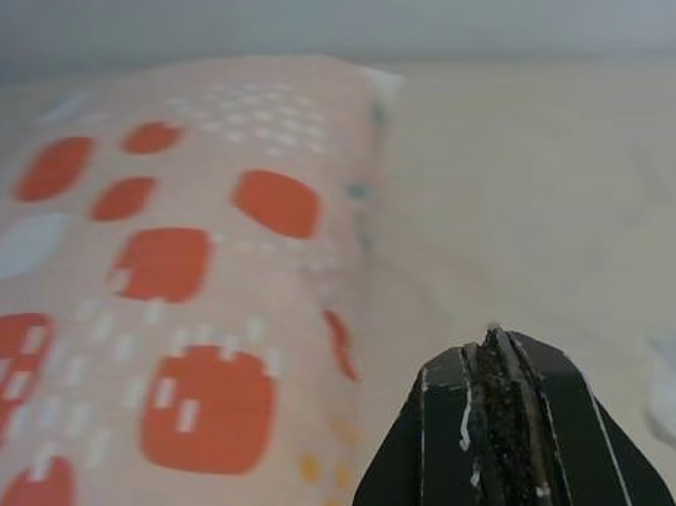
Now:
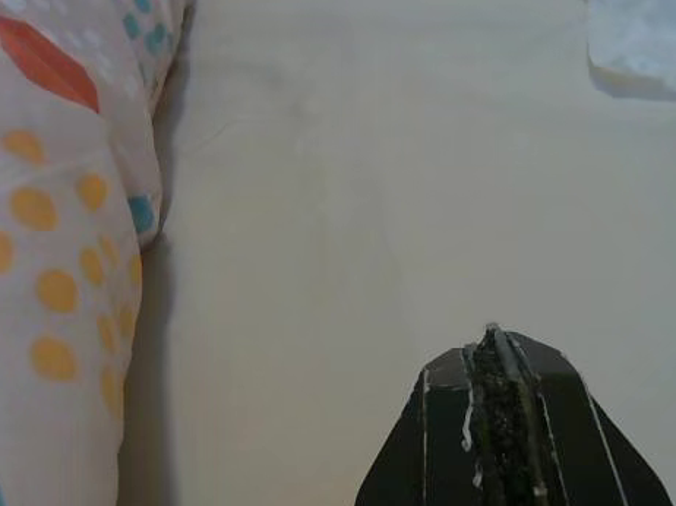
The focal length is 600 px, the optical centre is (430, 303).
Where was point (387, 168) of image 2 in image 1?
hidden
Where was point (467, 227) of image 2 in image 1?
out of view
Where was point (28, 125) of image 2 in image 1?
[340, 413]
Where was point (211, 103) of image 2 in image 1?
[376, 302]
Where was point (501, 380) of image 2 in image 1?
on the gripper
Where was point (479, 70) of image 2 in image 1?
hidden
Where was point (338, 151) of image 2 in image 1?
hidden
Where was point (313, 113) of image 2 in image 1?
hidden
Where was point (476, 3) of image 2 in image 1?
[581, 302]
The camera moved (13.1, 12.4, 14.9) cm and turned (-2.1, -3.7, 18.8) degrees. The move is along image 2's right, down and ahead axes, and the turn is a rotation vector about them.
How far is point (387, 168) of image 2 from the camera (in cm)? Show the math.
Match in image 1: hidden, so can't triangulate
Depth ≈ 30.5 cm
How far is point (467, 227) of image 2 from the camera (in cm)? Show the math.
Match in image 1: out of view, so can't triangulate
Depth ≈ 26.5 cm
